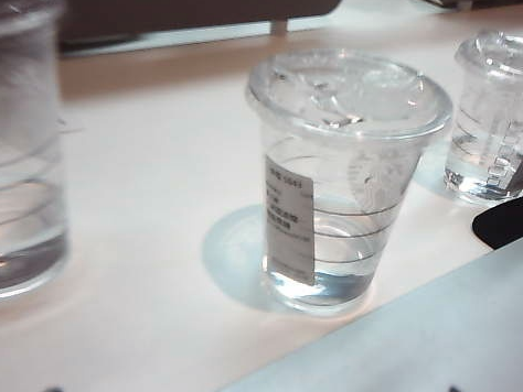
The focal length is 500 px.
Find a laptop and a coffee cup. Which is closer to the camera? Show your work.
Laptop: at (470, 361), depth ≈ 23.8 cm
Coffee cup: at (344, 180), depth ≈ 21.6 cm
Depths: 21.6 < 23.8
Answer: coffee cup
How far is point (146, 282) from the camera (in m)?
0.286
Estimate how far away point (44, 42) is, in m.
0.215
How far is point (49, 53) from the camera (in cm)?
22.5
